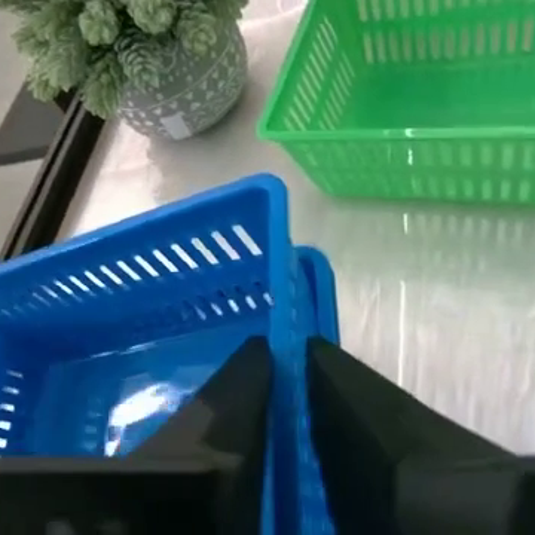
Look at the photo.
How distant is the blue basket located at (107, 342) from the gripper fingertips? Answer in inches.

4.5 inches.

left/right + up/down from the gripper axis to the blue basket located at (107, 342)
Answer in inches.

2.6 inches to the left / 1.6 inches down.

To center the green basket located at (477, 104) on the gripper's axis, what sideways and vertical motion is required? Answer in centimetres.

10.6 centimetres to the right / 5.2 centimetres up.

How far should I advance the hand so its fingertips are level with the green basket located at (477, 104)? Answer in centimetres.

15.6 centimetres.

